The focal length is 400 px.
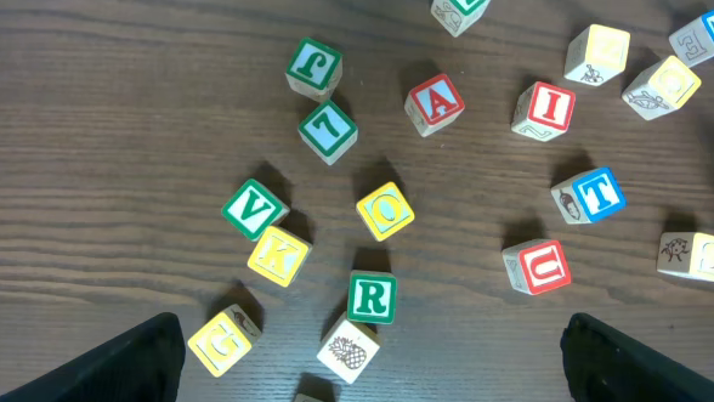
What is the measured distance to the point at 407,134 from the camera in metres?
0.294

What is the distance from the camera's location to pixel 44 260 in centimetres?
28.2

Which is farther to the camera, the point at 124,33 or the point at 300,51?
the point at 124,33

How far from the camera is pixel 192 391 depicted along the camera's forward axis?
0.276 meters

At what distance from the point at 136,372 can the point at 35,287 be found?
266 mm

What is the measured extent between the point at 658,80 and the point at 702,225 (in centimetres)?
11.8

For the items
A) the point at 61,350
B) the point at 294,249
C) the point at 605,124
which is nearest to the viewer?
the point at 294,249

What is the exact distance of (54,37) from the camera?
0.296 meters

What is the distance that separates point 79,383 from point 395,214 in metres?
0.204

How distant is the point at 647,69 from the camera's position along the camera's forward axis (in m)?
0.284

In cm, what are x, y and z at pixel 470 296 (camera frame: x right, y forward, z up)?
(8.3, 28.4, -7.0)

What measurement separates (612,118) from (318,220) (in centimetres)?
24.0

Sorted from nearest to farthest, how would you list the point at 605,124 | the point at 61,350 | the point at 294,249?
the point at 294,249 → the point at 61,350 → the point at 605,124

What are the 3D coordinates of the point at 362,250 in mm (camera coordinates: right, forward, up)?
(4, 286, -36)

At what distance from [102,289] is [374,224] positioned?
197 millimetres

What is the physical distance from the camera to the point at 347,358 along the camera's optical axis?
0.250 meters

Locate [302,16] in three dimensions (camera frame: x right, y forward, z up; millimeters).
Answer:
(-41, 301, 141)

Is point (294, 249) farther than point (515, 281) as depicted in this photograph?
No

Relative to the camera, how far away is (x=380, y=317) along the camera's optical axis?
0.829 ft

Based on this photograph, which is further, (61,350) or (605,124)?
(605,124)

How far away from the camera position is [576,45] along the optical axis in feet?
0.948

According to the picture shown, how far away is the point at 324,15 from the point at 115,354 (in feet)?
0.928

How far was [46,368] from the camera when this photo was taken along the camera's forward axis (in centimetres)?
27.6
